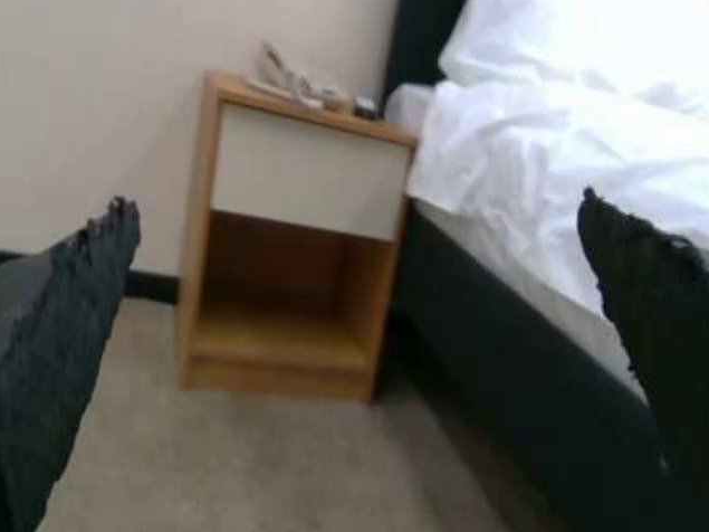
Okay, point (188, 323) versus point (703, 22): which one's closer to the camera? point (188, 323)
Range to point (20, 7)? Around 1.045 meters.
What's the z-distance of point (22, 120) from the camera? It's roughly 1.103 meters from the lens.
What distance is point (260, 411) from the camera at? The camera is 1.077 meters from point (260, 411).
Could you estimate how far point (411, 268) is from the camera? That's 1.149 meters.
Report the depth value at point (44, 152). The depth is 1.135 meters.
